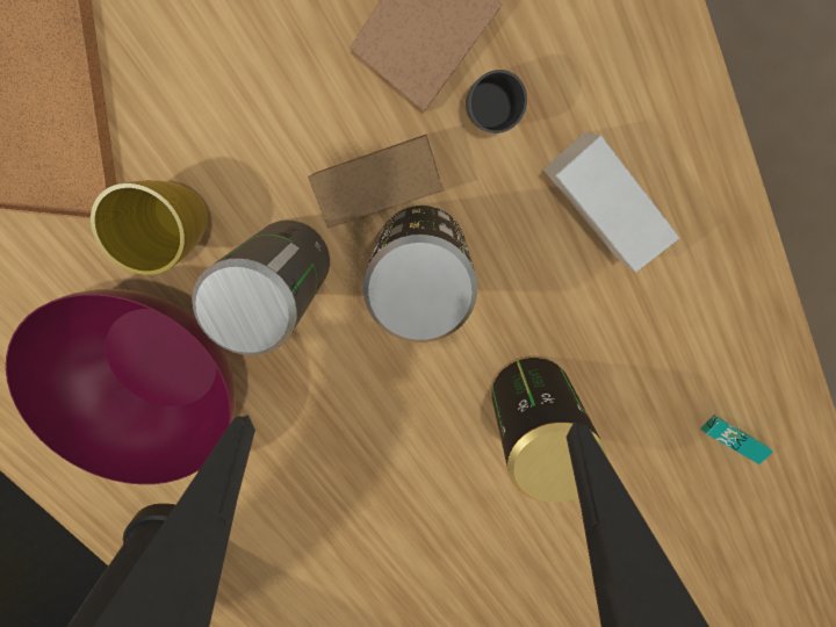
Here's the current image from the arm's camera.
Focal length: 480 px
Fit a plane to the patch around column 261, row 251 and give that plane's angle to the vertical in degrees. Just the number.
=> 0
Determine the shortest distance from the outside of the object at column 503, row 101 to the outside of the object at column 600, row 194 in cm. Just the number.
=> 4.5
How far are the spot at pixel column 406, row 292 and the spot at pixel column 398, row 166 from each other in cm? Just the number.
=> 10.6
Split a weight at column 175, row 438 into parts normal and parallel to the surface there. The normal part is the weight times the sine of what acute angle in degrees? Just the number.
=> 36
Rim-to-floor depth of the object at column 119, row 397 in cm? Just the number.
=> 6.6
